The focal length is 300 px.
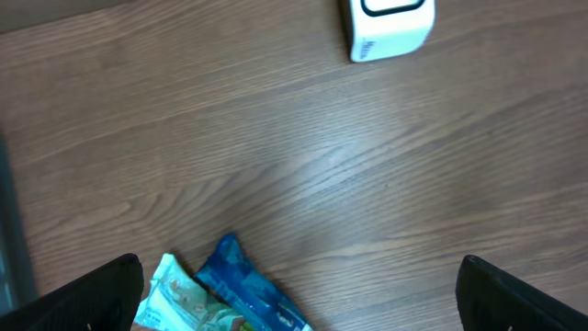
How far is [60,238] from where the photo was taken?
0.361m

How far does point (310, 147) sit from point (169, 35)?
0.233 m

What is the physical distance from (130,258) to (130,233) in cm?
32.4

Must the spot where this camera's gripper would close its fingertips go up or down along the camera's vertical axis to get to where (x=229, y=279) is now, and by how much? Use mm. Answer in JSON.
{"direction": "down", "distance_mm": 86}

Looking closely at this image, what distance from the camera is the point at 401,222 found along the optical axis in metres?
0.358

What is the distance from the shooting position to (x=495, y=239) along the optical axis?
35.6 centimetres

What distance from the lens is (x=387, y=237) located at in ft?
1.172

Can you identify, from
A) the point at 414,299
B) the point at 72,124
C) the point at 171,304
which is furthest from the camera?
the point at 72,124

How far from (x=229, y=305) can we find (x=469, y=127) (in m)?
0.359

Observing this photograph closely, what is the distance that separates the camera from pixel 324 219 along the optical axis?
1.180 ft

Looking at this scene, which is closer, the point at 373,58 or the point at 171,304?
the point at 171,304

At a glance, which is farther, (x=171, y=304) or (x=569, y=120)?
(x=569, y=120)

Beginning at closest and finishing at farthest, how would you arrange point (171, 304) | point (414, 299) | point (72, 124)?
point (171, 304) → point (414, 299) → point (72, 124)

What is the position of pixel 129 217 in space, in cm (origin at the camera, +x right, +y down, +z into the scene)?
(-20.3, 6.2, 36.2)

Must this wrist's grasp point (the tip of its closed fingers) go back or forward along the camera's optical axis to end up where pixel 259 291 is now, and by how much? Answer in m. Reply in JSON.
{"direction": "forward", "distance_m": 0.226}

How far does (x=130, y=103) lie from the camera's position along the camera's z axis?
376 mm

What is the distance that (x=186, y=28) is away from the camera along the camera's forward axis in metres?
0.385

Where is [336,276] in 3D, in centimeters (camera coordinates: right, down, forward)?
(4.9, 13.0, 35.3)

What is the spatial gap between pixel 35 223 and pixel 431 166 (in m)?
0.491

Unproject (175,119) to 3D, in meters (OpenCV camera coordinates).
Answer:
(-0.150, -0.060, 0.373)

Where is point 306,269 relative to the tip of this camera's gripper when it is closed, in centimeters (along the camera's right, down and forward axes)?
(1.4, 8.9, 25.9)

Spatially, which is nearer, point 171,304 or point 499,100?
point 171,304

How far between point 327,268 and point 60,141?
1.210ft

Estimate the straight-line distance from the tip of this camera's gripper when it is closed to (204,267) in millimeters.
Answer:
269

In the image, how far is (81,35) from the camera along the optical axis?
0.385 meters

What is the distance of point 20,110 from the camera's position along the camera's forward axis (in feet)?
1.236

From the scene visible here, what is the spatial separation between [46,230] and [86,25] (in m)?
0.266
